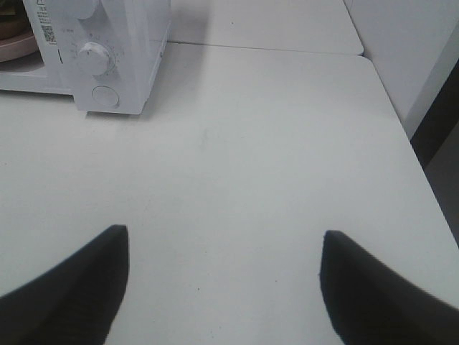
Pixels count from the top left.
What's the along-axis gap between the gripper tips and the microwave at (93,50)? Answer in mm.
357mm.

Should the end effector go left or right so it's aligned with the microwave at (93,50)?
Left.

